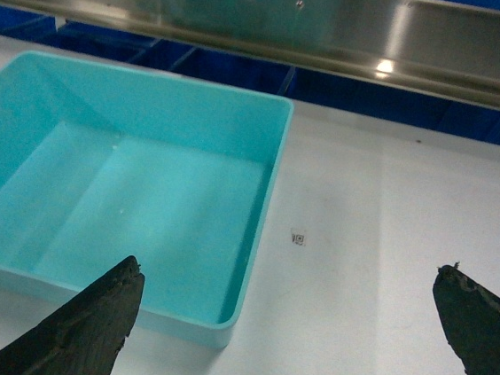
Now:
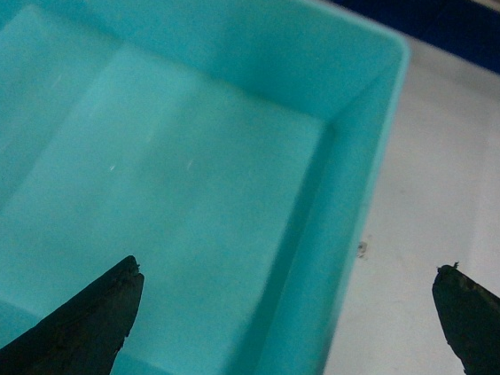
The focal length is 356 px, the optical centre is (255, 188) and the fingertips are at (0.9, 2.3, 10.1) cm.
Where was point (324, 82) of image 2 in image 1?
[255, 137]
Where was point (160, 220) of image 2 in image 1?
[156, 239]
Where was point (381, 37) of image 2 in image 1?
[276, 101]
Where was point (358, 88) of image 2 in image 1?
[274, 137]
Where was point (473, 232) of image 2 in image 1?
[381, 218]
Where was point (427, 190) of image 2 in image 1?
[344, 196]
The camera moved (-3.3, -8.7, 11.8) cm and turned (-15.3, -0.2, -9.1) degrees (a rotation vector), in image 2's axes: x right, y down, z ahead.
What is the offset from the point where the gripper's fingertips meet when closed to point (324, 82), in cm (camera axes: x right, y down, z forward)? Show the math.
Match in image 1: (255, 137)
Lens distortion: small
Corrected for the turn = (255, 137) rotated by (15.3, 0.2, 9.1) degrees = (273, 35)
Disparity in x = 273 - 324 = -51 px
Pixels from centre = 273 - 255 = 18 px
Depth = (focal length × move right - pixels from centre × move ahead) / disparity = (356 × (-3.3) - 18 × 11.8) / (-51) = (-1174.8 - 212.4) / (-51) = -1387.2 / (-51) = 27.2 cm
Right of the camera = (x - centre x) × depth / focal length = (324 - 255) × 27.2 / 356 = 5.3 cm
Down from the camera = (y - centre y) × depth / focal length = (82 - 188) × 27.2 / 356 = -8.1 cm
From the fingertips = (right, down, depth) - fingertips = (5.3, -8.1, 27.2) - (0.9, 2.3, 10.1) = (4.4, -10.4, 17.1) cm
Between the fingers? no
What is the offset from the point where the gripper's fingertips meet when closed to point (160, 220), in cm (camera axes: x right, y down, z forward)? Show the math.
Match in image 1: (156, 239)
Lens distortion: small
Corrected for the turn = (156, 239) rotated by (15.3, 0.2, 9.1) degrees = (158, 127)
Disparity in y = 127 - 220 = -93 px
Pixels from centre = 127 - 188 = -61 px
Depth = (focal length × move down - pixels from centre × move ahead) / disparity = (356 × (-8.7) - (-61) × 11.8) / (-93) = (-3097.2 - (-719.8)) / (-93) = -2377.4 / (-93) = 25.6 cm
Right of the camera = (x - centre x) × depth / focal length = (160 - 255) × 25.6 / 356 = -6.8 cm
Down from the camera = (y - centre y) × depth / focal length = (220 - 188) × 25.6 / 356 = 2.3 cm
From the fingertips = (right, down, depth) - fingertips = (-6.8, 2.3, 25.6) - (0.9, 2.3, 10.1) = (-7.7, 0.0, 15.5) cm
Between the fingers? no
